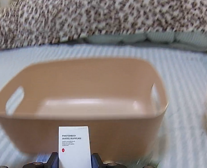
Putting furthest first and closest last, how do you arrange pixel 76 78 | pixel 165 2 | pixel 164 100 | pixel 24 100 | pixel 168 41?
pixel 168 41 → pixel 165 2 → pixel 76 78 → pixel 24 100 → pixel 164 100

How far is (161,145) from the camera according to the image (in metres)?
0.29

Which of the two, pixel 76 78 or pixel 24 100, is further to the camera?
pixel 76 78

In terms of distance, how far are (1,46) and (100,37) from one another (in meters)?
0.58

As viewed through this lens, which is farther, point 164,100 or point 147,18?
point 147,18

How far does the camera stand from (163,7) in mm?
646

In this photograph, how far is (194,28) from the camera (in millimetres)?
638

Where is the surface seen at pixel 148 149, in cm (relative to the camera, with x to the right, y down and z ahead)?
(7.7, 10.2, 24.9)

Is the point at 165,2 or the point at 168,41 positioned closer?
the point at 165,2

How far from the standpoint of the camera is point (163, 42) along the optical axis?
31.21 inches

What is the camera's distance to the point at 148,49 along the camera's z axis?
731 mm

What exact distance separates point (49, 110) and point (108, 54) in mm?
384

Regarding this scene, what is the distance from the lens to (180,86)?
46.9 centimetres

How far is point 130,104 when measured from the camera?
40.0 centimetres

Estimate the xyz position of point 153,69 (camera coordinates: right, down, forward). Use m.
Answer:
(0.098, -0.031, 0.318)

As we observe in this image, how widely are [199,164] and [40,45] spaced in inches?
33.40

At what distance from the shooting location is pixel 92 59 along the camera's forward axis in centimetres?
37.9

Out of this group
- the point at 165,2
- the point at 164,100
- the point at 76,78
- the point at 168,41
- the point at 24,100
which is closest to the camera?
the point at 164,100

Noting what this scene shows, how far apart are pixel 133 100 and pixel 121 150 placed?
0.18m

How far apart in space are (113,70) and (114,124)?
0.20m

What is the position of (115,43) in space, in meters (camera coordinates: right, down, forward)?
(0.061, -0.200, 0.801)

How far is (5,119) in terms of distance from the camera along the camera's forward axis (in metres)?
0.22

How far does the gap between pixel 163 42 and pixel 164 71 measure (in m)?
0.31
